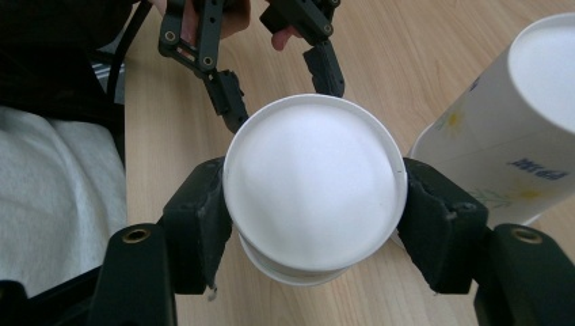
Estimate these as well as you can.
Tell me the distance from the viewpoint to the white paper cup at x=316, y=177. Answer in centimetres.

8.7

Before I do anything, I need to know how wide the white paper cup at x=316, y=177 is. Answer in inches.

2.1

